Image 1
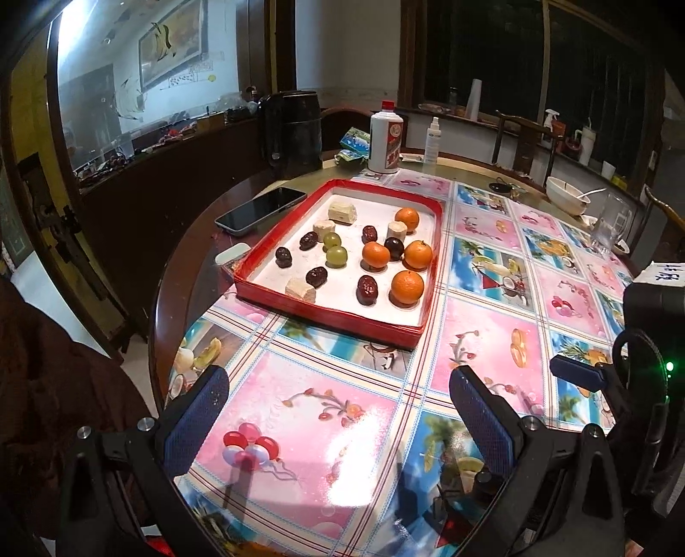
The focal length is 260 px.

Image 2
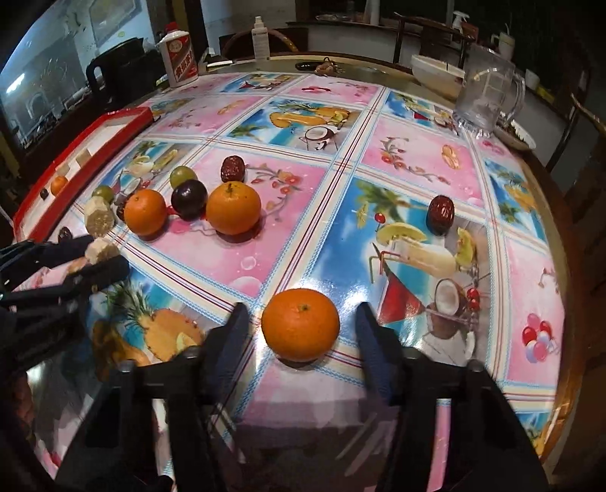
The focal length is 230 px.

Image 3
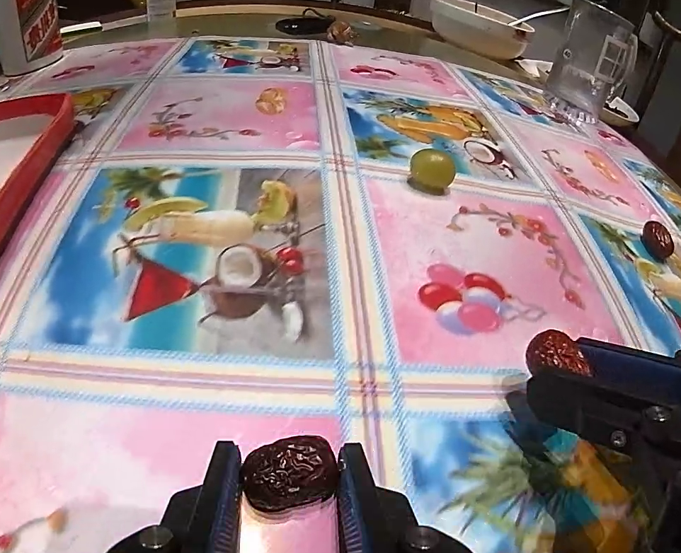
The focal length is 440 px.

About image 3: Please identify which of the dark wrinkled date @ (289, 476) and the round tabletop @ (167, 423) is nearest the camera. It's the dark wrinkled date.
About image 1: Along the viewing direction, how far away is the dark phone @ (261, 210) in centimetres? It's about 41.5 cm away.
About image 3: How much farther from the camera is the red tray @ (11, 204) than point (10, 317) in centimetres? Just about 2.4 cm.
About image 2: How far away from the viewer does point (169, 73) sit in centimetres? I'd estimate 37.3 cm.
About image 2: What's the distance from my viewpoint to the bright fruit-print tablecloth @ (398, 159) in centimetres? Close to 20.0 cm.
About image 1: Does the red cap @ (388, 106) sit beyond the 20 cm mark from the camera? yes
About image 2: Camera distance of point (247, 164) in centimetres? Roughly 19.8 cm from the viewpoint.
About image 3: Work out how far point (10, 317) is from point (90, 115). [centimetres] roughly 19.3 cm
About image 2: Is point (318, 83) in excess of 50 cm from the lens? no
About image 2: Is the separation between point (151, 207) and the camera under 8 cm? no
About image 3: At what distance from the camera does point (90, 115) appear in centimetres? It's 26.8 cm away.
